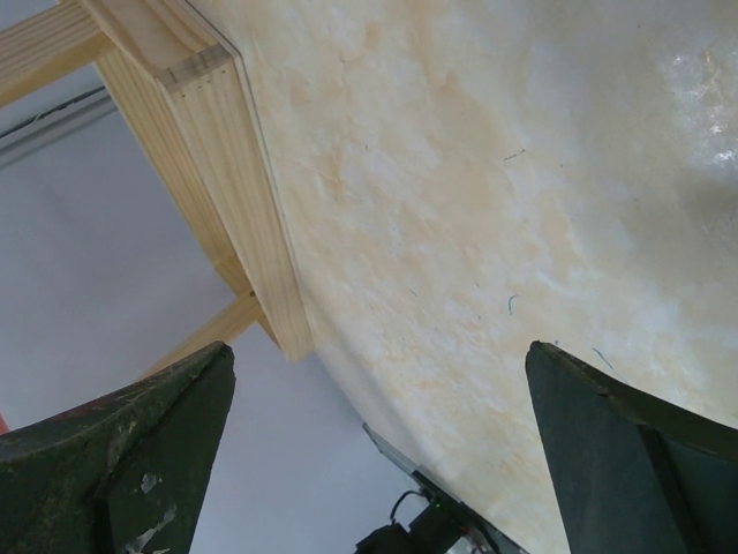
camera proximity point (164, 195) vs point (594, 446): point (594, 446)
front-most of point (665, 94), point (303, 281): point (665, 94)
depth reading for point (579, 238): 171 millimeters
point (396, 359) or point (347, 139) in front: point (347, 139)
